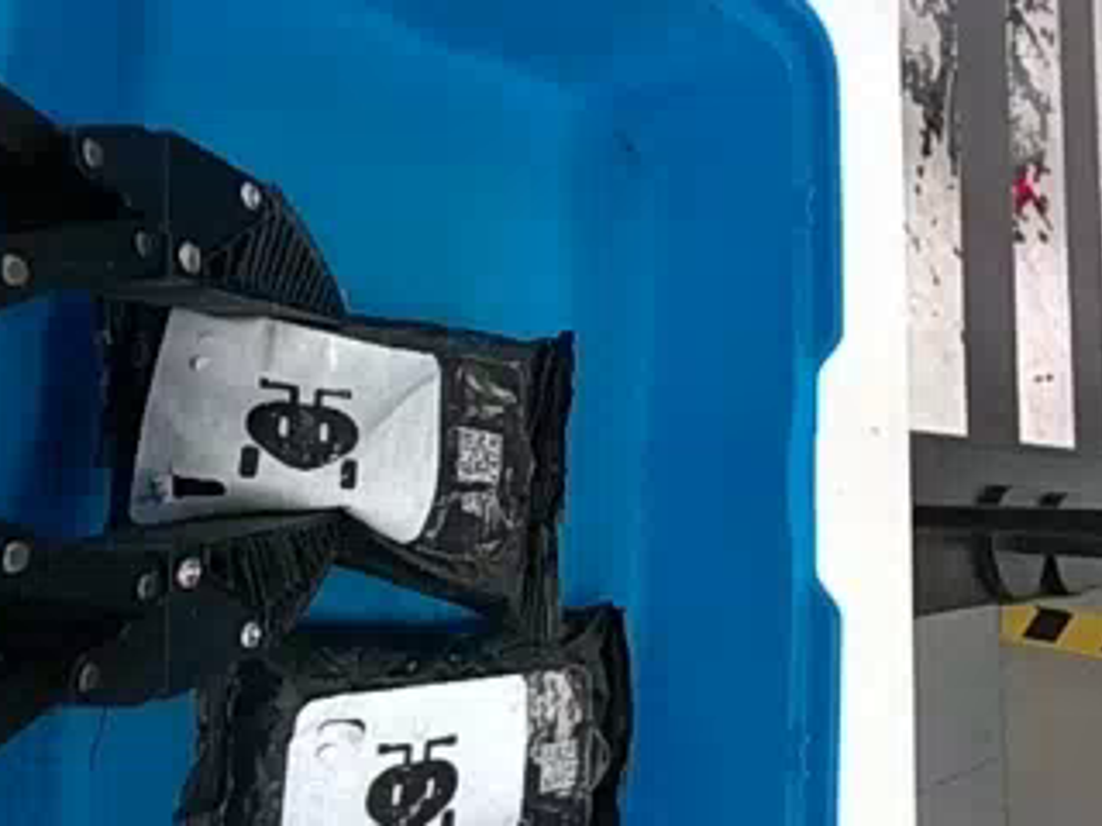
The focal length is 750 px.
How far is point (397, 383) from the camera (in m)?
0.182
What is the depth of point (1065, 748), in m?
1.894
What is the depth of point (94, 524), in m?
0.174
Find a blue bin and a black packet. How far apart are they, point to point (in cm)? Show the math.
Blue bin: at (552, 163), depth: about 27.4 cm
Black packet: at (356, 727), depth: about 18.5 cm
Offset across the image: about 17.6 cm
Depth offset = 27.4 - 18.5 = 8.9 cm
Distance = sqrt(offset across the image^2 + depth offset^2) = sqrt(17.6^2 + 8.9^2) = 19.7 cm
